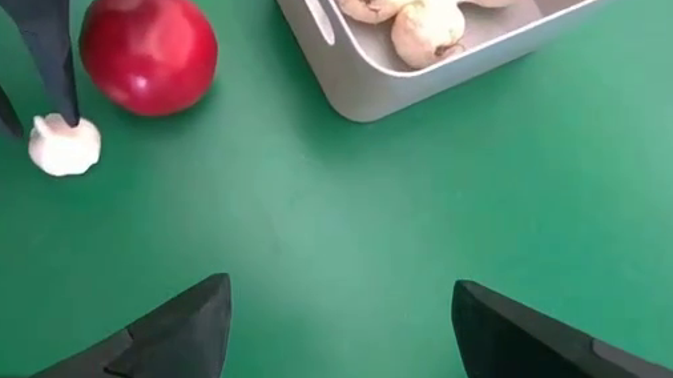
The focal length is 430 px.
To center the garlic bulb @ x=63, y=144 on the gripper's axis, what sideways and vertical motion is required? Measure in cm. Answer in a sentence.
The move is 13.7cm left and 1.4cm up.
Tool tip moves 7cm along its heading. Still short of the red fruit @ x=149, y=48 afterwards?
Yes.
How far do the fingertips need to slide left or right to match up with the red fruit @ x=149, y=48? Measure in cm. Tell me briefly.
8.8cm left, approximately.
What's the range from the camera to the garlic bulb @ x=63, y=144? Measure in cm. Answer in a sentence.
That's 22.2cm.
For the gripper to line up with the red fruit @ x=149, y=48, what vertical move in the gripper's frame is needed? Measure in cm. Answer in a sentence.
It's 6.1cm up.
